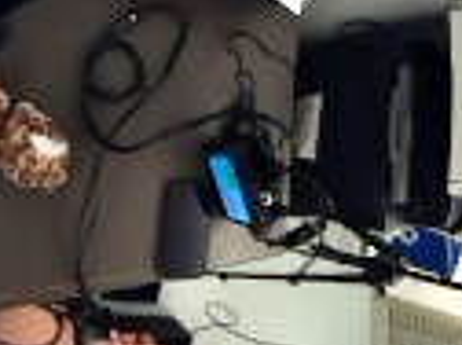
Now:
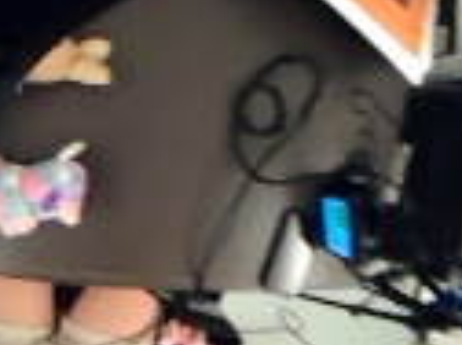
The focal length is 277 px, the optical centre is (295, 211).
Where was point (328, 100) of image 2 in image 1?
[197, 49]
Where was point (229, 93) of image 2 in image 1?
[74, 60]
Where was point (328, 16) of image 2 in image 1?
out of view
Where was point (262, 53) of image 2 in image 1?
[110, 9]
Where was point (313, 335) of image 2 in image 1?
[268, 312]
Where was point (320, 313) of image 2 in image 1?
[263, 289]
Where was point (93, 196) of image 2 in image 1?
out of view
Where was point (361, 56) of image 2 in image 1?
out of view
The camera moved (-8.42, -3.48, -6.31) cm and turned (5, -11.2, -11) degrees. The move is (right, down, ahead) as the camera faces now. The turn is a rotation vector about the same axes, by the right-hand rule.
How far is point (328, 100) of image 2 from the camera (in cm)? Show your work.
Same point in image 1: (197, 49)
Lens distortion: too large to triangulate
Depth by eye ≈ 47.5 cm
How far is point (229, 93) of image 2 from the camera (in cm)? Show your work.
Same point in image 1: (74, 60)
Lens distortion: too large to triangulate
Depth by eye ≈ 38.3 cm
